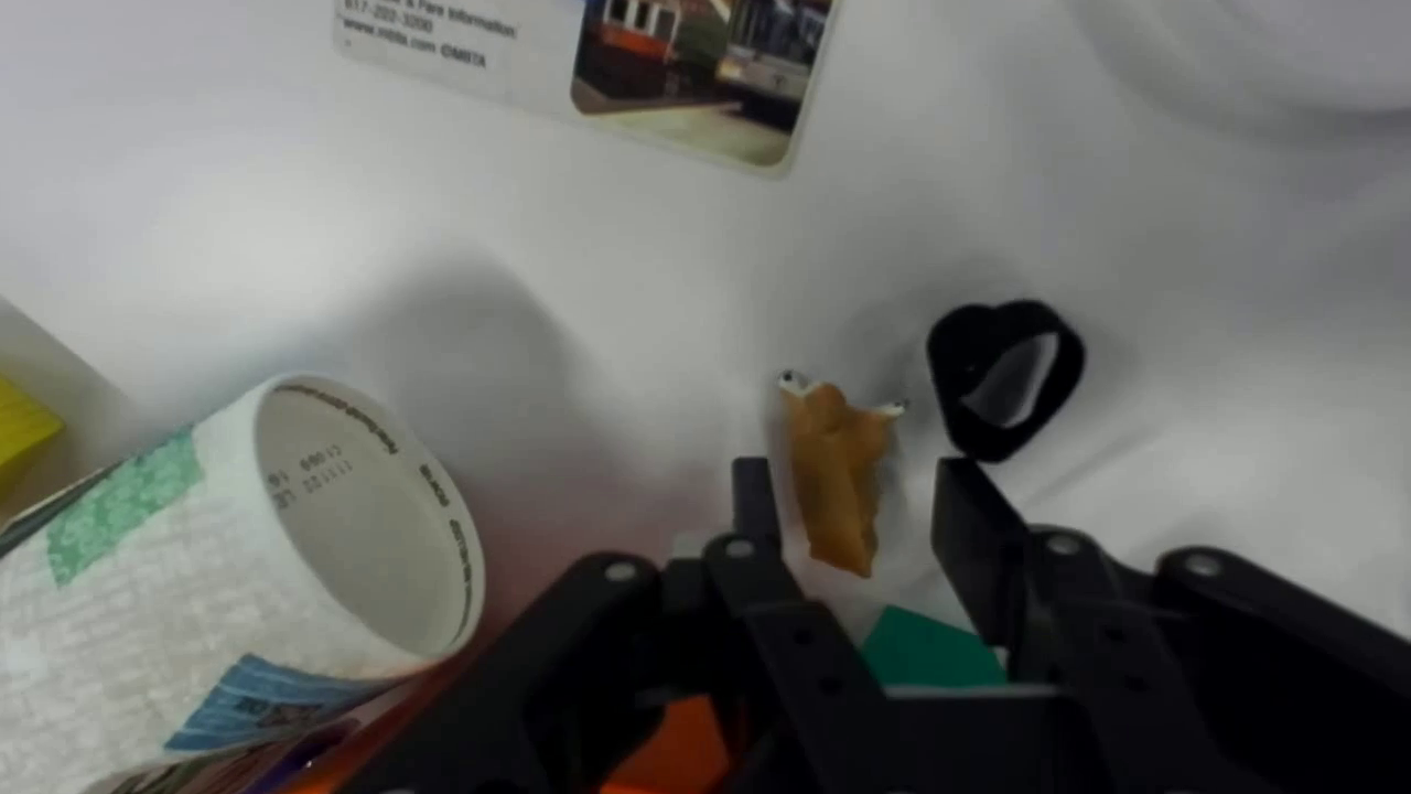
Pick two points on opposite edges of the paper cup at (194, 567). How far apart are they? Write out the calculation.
True size ≈ 5.4 cm
Opposite edges: (140, 455), (277, 739)
Apparent size = √((277 − 140)² + (739 − 455)²) = 315 px
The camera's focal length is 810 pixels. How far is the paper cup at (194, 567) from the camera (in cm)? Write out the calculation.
Depth = focal length × true size ÷ apparent size = 810 × 5.4 ÷ 315 = 13.9 cm
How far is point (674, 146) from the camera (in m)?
0.153
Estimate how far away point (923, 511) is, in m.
0.185
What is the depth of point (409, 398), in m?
0.178
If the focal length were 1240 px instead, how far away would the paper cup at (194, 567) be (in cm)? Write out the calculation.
Depth = focal length × true size ÷ apparent size = 1240 × 5.4 ÷ 315 = 21.3 cm
